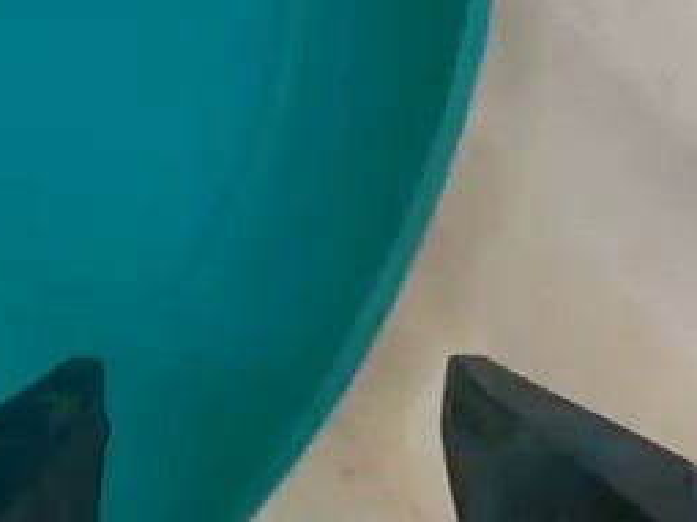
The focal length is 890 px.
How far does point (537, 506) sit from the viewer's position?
0.086m

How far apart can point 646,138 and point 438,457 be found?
0.185 feet

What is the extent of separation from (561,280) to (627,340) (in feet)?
0.040

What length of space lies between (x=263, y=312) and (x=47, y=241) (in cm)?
4.1

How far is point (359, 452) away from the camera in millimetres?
141

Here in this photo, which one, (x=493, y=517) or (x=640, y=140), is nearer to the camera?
(x=493, y=517)

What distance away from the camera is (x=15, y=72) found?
15.5 centimetres

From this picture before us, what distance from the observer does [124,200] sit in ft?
0.493

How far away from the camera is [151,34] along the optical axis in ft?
0.496

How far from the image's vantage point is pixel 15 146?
15.4 cm

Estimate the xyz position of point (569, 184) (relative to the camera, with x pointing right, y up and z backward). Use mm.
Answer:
(32, 12, -139)

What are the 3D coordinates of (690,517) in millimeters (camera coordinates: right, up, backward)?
(25, -19, -71)

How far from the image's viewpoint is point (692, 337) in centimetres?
13.4

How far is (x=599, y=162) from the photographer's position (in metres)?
0.138

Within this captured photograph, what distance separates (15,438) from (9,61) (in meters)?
0.100

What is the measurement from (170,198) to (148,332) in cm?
2.3

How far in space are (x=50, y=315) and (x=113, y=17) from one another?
2.11 inches

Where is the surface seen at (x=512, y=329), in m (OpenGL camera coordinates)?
(0.024, -0.010, -0.139)

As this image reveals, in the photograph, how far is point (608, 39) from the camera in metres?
0.140

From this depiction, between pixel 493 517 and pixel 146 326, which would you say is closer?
pixel 493 517
